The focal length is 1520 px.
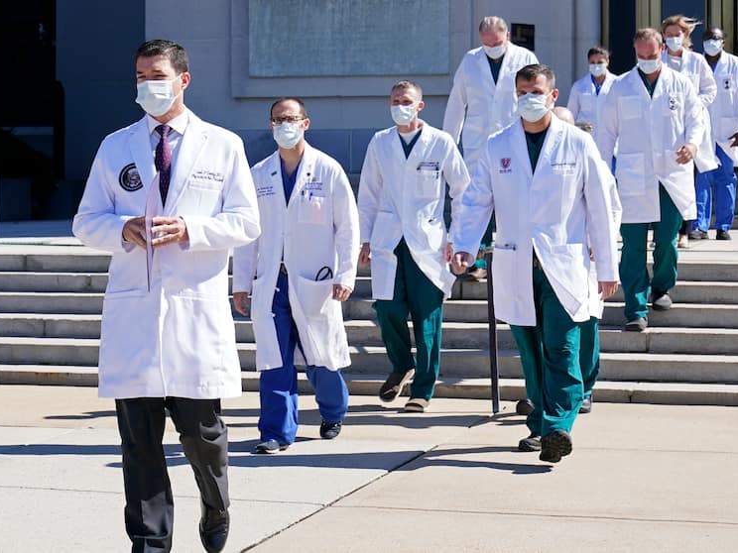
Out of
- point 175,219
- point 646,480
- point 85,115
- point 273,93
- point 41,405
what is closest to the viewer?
point 175,219

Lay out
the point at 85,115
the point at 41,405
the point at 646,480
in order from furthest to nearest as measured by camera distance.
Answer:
the point at 85,115 → the point at 41,405 → the point at 646,480

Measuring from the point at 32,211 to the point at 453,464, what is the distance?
1538 cm

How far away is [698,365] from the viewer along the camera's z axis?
10.1 m

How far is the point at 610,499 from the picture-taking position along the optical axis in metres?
6.93

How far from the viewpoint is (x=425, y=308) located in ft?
31.6

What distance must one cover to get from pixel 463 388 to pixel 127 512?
4.96 metres

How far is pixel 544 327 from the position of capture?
7.98m

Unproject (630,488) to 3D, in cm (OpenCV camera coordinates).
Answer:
(123, 100, 718)

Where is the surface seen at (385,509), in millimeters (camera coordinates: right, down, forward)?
(72, 1035, 6741)

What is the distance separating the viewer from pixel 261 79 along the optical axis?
17602 mm

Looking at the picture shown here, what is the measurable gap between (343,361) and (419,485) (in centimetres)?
151

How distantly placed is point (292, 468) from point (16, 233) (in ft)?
31.5

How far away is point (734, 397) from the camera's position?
977 centimetres

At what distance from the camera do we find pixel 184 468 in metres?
7.71

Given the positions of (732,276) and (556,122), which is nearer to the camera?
(556,122)

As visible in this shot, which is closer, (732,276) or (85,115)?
(732,276)

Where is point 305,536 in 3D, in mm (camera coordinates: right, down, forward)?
(-262, 1066, 6222)

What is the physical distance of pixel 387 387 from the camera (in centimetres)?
975

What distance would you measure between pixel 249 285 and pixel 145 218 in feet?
10.6

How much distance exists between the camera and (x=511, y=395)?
10.1 m

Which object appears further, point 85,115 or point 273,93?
point 85,115

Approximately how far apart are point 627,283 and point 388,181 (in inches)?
78.0
